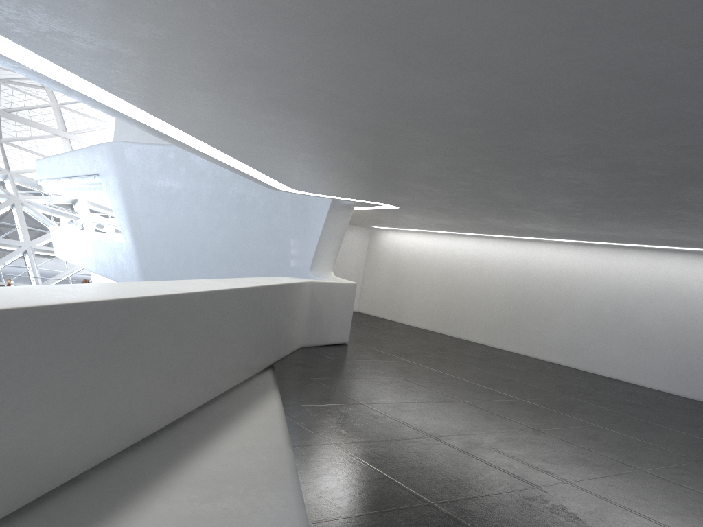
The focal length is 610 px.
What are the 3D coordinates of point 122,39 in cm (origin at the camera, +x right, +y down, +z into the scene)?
(-177, -174, 471)

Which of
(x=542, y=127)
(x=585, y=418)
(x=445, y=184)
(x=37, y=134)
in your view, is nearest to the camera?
(x=542, y=127)

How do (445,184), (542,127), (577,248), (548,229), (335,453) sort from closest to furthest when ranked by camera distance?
1. (542,127)
2. (335,453)
3. (445,184)
4. (548,229)
5. (577,248)

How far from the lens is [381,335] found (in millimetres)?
20087

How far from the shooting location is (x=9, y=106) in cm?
4872

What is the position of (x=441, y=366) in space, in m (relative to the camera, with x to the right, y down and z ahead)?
(2.25, 2.60, 15.31)

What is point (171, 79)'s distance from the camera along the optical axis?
18.7ft

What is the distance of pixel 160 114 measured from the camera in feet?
24.1

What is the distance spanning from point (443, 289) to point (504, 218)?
29.3 feet

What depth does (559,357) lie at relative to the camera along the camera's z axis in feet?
63.0

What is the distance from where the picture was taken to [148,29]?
4.42 metres

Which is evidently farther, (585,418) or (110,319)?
(585,418)

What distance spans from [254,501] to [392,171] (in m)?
5.60

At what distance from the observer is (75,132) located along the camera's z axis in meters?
51.4

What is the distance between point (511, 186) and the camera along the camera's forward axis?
9.98m

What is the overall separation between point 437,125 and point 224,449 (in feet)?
14.7

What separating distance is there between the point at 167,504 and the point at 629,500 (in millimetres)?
5311

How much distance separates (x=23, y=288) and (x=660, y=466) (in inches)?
344

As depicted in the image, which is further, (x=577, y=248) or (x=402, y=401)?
(x=577, y=248)

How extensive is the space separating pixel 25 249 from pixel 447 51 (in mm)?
49359

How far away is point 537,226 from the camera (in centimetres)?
1570

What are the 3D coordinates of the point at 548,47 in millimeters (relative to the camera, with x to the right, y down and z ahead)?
(1258, -1380, 3879)

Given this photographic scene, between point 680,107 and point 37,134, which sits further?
point 37,134
